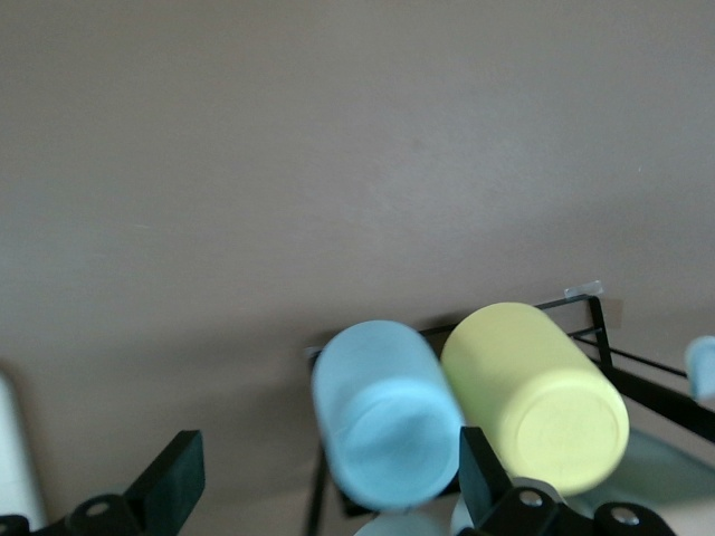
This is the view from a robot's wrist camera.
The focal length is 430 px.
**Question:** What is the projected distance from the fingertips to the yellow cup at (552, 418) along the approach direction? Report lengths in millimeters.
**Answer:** 12

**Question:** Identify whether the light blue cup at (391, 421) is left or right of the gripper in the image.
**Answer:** right

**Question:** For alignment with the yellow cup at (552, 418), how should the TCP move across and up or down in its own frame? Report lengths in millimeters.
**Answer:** right by 89, up by 2

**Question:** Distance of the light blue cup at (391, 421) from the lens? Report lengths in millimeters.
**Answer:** 187

